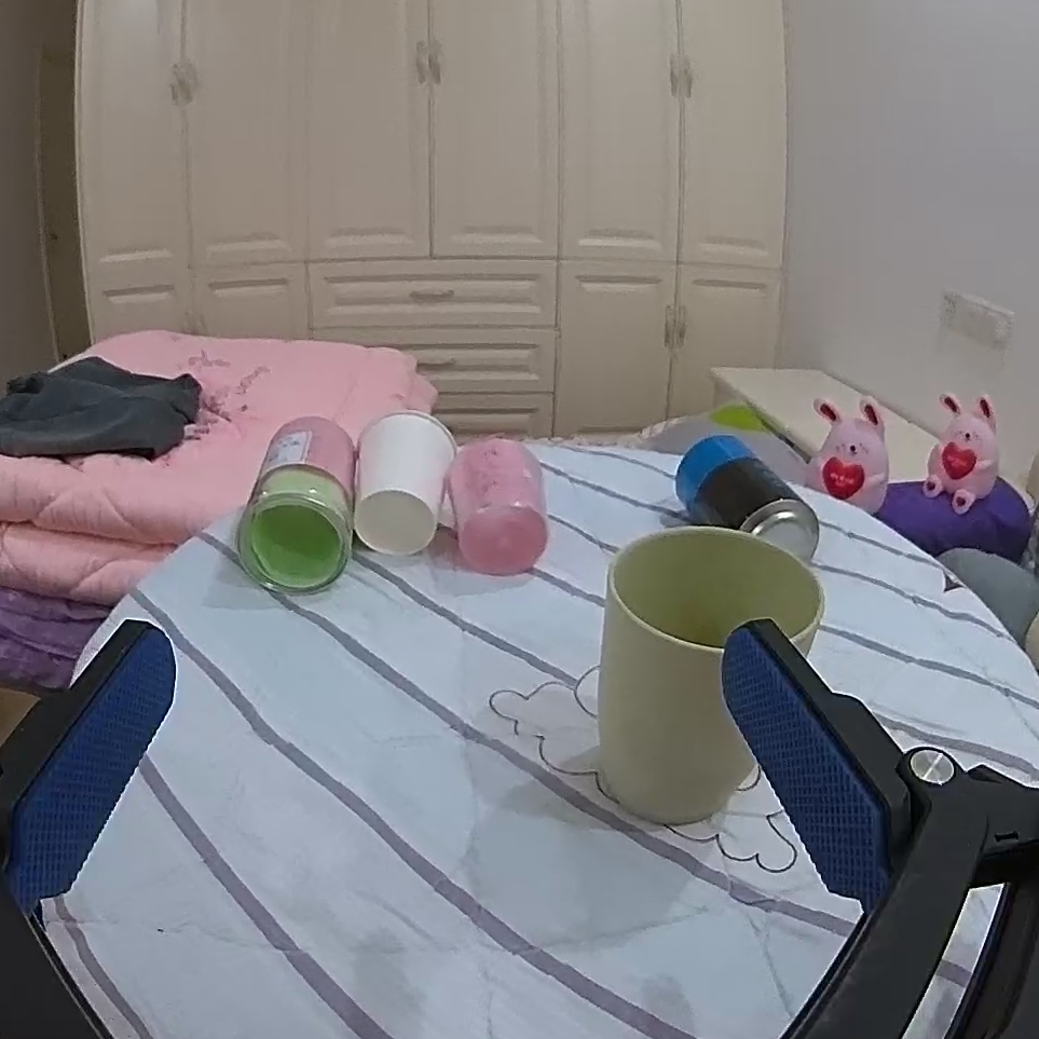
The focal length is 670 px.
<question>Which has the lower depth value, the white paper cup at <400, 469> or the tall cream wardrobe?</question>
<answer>The white paper cup</answer>
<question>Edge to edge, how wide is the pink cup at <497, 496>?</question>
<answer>5.5 cm</answer>
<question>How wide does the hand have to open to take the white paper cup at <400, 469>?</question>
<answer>5.9 cm</answer>
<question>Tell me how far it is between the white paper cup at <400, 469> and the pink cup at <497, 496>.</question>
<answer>6.8 cm</answer>
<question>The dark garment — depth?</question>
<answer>98.7 cm</answer>
